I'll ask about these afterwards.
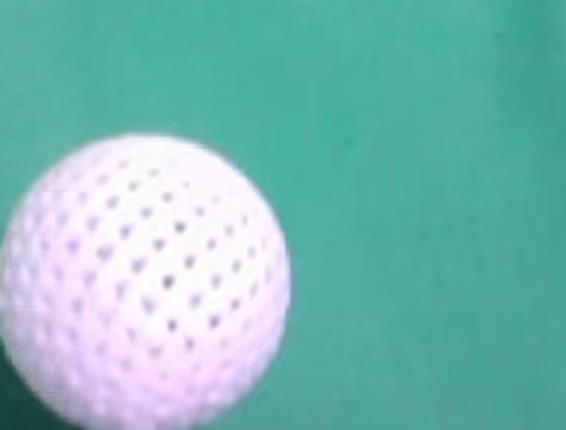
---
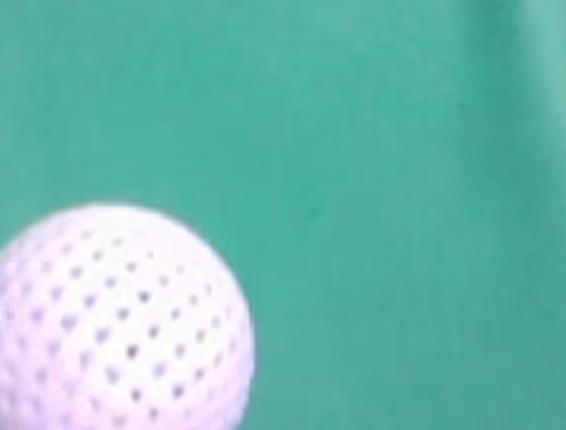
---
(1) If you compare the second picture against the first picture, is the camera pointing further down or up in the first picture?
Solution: down
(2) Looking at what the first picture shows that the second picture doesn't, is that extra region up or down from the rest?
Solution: down
